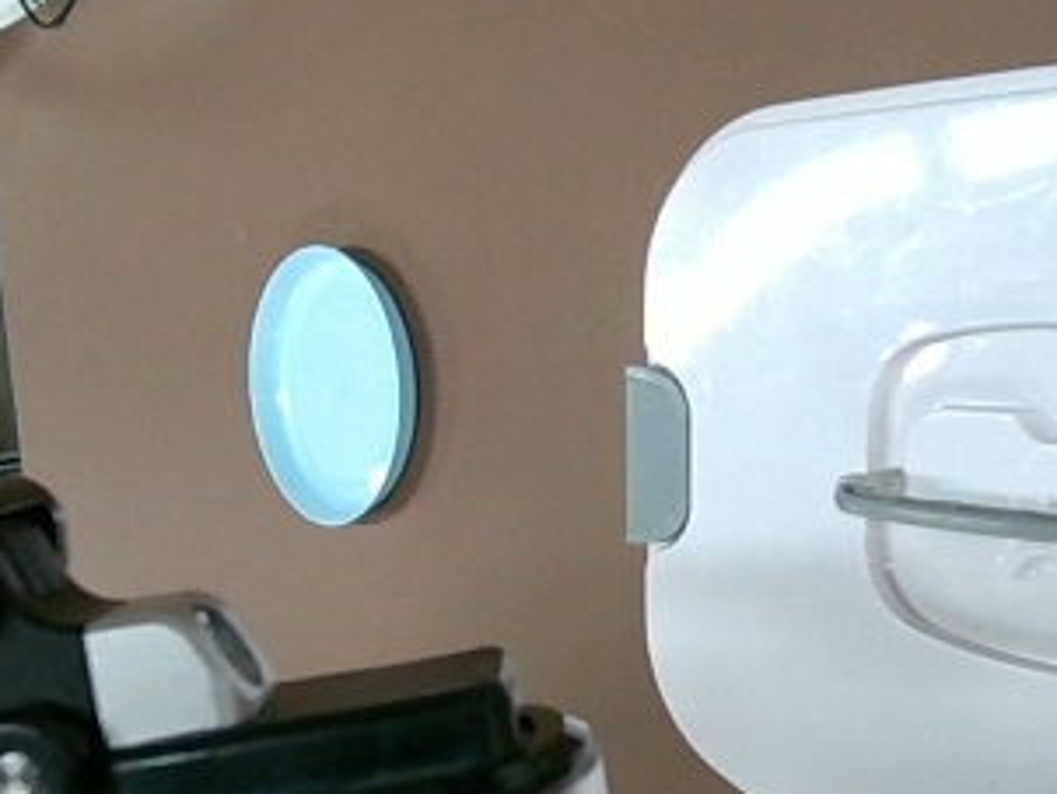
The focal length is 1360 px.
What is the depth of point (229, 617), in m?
0.112
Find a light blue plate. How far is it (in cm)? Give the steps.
Location: (330, 355)
Edge pixels: (332, 250), (332, 522)
Apparent size = 522 − 250 = 272 px
Actual size ≈ 17.8 cm
Distance = focal length × actual size ÷ apparent size = 1360 × 17.8 ÷ 272 = 89.0 cm
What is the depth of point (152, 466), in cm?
111.4
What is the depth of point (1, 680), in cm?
10.4
